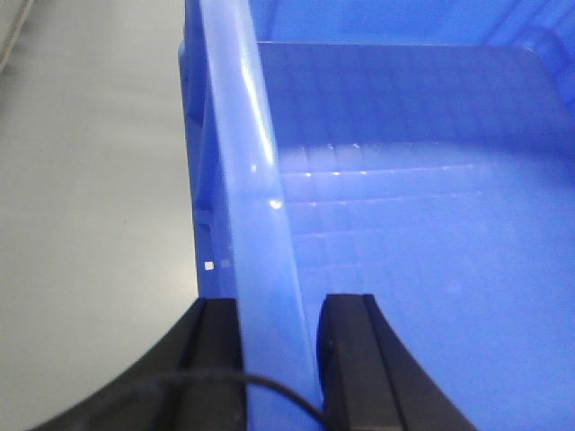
What is the direct line distance between pixel column 530, row 23 and the blue bin @ column 404, row 180 (centimetres)? Round it. Use a full sentence.
The Euclidean distance from pixel column 530, row 23 to the blue bin @ column 404, row 180 measures 18 centimetres.
Tell me how far into the scene pixel column 292, row 417 sits, measured from the camera. Measure in centimetres. Round it. Use a full sentence.
Measured from the camera, pixel column 292, row 417 is 9 centimetres away.
how far is pixel column 292, row 417 from pixel column 417, row 110 in real life
Measure in centimetres. Round it. Use a full sentence.
The 3D distance between pixel column 417, row 110 and pixel column 292, row 417 comes to 29 centimetres.
The blue bin @ column 404, row 180 closer than pixel column 530, row 23? Answer yes or no.
Yes.
How far off is pixel column 434, row 246 from pixel column 285, row 131 (centimetres)? Round it. Use a full sentence.
The straight-line distance between pixel column 285, row 131 and pixel column 434, row 246 is 13 centimetres.
Measure how far pixel column 508, row 106 and pixel column 327, row 285 are from each other. Measure in centimetres. Round it. Use a full sentence.
Pixel column 508, row 106 and pixel column 327, row 285 are 22 centimetres apart.
